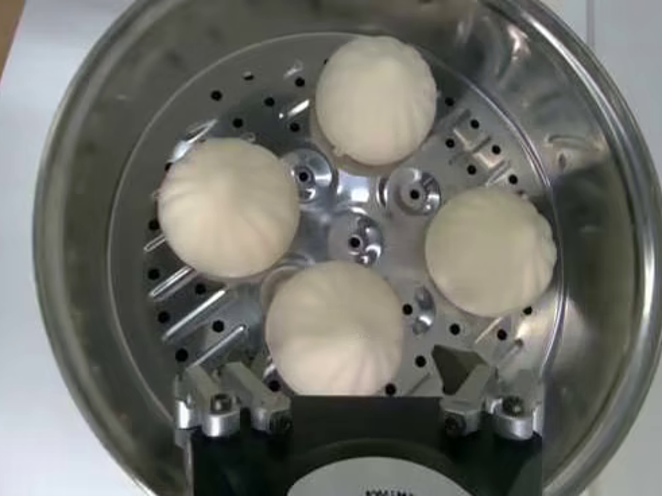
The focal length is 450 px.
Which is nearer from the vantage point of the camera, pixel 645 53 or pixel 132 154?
pixel 132 154

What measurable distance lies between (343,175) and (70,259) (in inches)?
6.10

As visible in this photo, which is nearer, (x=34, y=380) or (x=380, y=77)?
(x=380, y=77)

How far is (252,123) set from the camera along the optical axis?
27.4 cm

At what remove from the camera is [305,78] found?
28.6 centimetres

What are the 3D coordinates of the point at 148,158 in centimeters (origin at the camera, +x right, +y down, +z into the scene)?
(-10.4, -5.1, 25.6)

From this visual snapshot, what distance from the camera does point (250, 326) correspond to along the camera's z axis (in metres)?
0.250

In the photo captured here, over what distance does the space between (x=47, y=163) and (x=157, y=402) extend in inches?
4.72

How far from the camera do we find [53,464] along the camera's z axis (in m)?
0.347

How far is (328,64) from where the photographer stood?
0.866 ft

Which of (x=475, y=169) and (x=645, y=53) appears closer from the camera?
(x=475, y=169)

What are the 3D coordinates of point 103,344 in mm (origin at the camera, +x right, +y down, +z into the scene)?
(-102, 43, 198)

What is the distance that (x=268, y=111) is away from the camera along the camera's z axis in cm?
27.8

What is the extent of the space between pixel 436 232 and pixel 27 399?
345mm

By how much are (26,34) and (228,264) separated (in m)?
0.373

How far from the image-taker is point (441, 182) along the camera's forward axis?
0.287m

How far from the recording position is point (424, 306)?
0.268 meters
